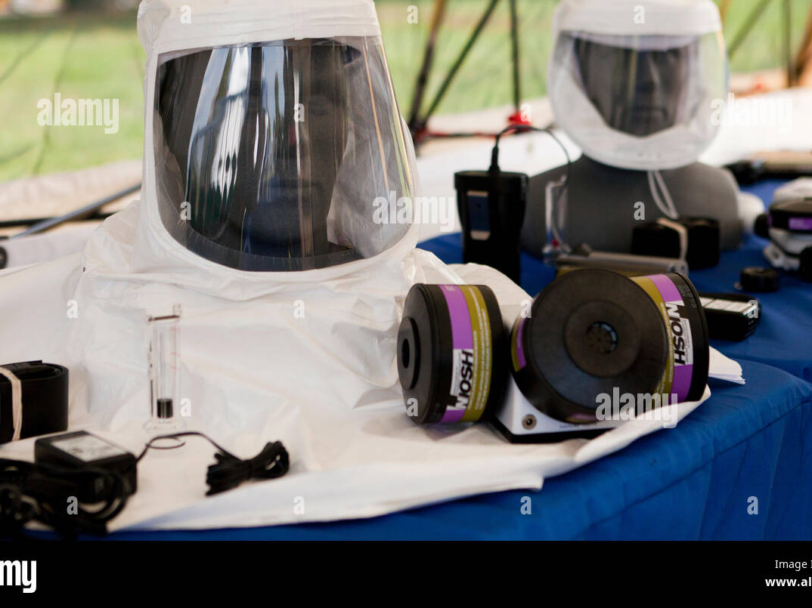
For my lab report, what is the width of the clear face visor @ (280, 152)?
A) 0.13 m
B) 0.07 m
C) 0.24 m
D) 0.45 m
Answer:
C
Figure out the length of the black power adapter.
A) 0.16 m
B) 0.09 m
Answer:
B
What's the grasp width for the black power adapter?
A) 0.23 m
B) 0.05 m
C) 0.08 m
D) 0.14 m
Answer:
B
